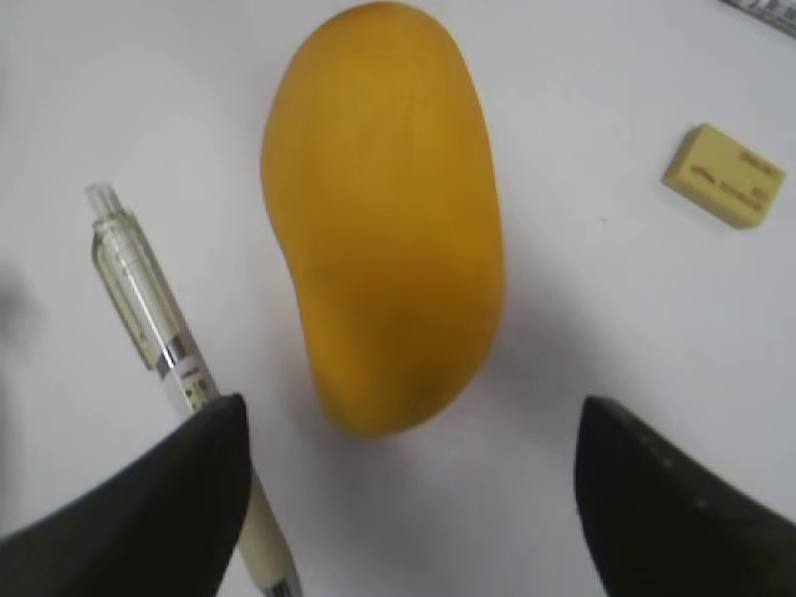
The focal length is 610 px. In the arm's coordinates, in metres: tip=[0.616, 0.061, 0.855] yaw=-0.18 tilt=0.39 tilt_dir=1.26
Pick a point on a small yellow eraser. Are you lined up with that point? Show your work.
Small yellow eraser: pixel (714, 171)
Spot straight below the gripper: (401, 417)
Offset right in the image ≈ 0.103 m
Offset up in the image ≈ 0.072 m
Image right, in the arm's axes = (cos(yaw), sin(yaw)) = (cos(-0.18), sin(-0.18)) = (0.984, -0.179)
Image up, in the arm's axes = (-sin(yaw), cos(yaw)) = (0.179, 0.984)
Move = offset right * image right + offset up * image up = 0.103 * (0.984, -0.179) + 0.072 * (0.179, 0.984) = (0.114, 0.052) m
Goal = tip + move = (0.616, 0.061) + (0.114, 0.052) = (0.730, 0.113) m
Length of the move = sqrt(0.114^2 + 0.052^2) = 0.125 m
Lined up (within 0.02 m)? 0.125 >= 0.02, so no
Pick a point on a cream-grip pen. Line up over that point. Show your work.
Cream-grip pen: pixel (128, 268)
Spot straight below the gripper: (401, 417)
Offset right in the image ≈ -0.081 m
Offset up in the image ≈ 0.038 m
Image right, in the arm's axes = (cos(yaw), sin(yaw)) = (cos(-0.18), sin(-0.18)) = (0.984, -0.179)
Image up, in the arm's axes = (-sin(yaw), cos(yaw)) = (0.179, 0.984)
Move = offset right * image right + offset up * image up = -0.081 * (0.984, -0.179) + 0.038 * (0.179, 0.984) = (-0.073, 0.052) m
Goal = tip + move = (0.616, 0.061) + (-0.073, 0.052) = (0.543, 0.113) m
Length of the move = sqrt((-0.073)^2 + 0.052^2) = 0.090 m
Lined up to begin with (within 0.02 m)? 0.090 >= 0.02, so no
